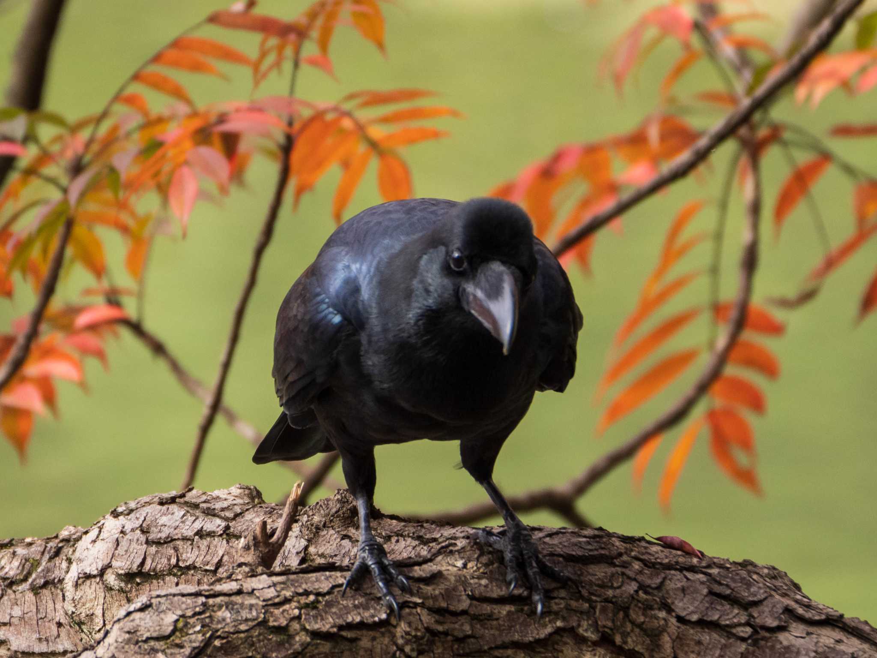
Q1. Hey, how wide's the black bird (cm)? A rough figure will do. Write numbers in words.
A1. Seventeen centimetres

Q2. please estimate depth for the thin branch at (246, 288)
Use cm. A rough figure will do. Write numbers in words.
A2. One hundred two centimetres

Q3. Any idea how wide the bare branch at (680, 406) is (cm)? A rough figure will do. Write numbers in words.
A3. One centimetre

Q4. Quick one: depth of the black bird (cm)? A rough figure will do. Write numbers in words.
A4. Seventy-seven centimetres

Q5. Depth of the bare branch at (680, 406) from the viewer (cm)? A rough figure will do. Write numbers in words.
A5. One hundred thirteen centimetres

